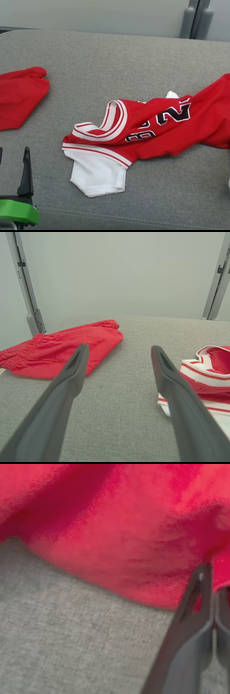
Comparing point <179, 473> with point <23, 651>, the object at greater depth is point <23, 651>.
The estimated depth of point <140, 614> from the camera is 11.8 centimeters.
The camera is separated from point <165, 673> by 6.8 centimeters.
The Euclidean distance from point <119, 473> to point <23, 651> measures 7.2 centimeters.
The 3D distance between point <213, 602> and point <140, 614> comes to 3.9 centimeters.
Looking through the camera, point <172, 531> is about 8.9 centimeters away.
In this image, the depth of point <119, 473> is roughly 9.3 centimeters.
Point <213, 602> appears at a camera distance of 8.3 centimeters.
